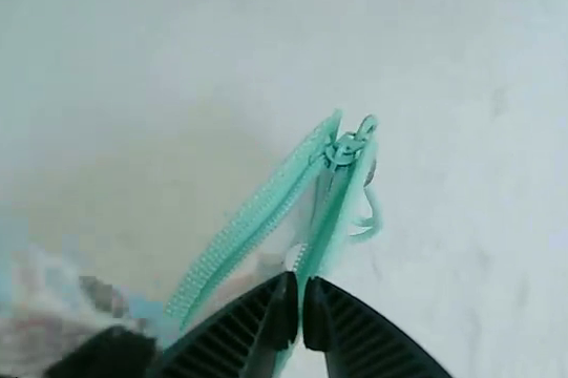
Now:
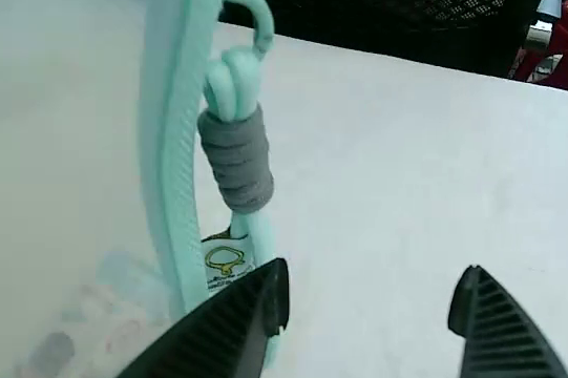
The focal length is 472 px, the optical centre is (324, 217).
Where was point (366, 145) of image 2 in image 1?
[391, 33]
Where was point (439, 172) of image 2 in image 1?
[450, 59]
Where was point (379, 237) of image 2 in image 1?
[396, 122]
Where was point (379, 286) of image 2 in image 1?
[394, 161]
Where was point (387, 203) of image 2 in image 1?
[405, 91]
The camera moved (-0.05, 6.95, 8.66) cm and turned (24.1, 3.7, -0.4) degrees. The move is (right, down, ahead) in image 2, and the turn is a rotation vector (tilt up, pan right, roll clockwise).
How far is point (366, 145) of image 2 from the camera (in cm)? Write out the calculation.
Same point in image 1: (391, 33)
Lens distortion: small
Without the rotation = (391, 33) rotated by (-24.1, -3.7, 0.4) degrees = (357, 241)
Disparity in y = 241 - 145 = 96 px
Pixels from centre = 241 - 217 = 24 px
Depth = (focal length · move down - pixels from centre · move ahead) / disparity = (472 · 6.95 - 24 · 8.66) / 96 = (3280.4 - 207.84) / 96 = 3072.56 / 96 = 32.0 cm
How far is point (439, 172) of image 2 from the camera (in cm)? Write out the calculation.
Same point in image 1: (450, 59)
Lens distortion: small
Without the rotation = (450, 59) rotated by (-24.1, -3.7, 0.4) degrees = (413, 265)
Disparity in y = 265 - 172 = 93 px
Pixels from centre = 265 - 217 = 48 px
Depth = (focal length · move down - pixels from centre · move ahead) / disparity = (472 · 6.95 - 48 · 8.66) / 93 = (3280.4 - 415.68) / 93 = 2864.72 / 93 = 30.8 cm
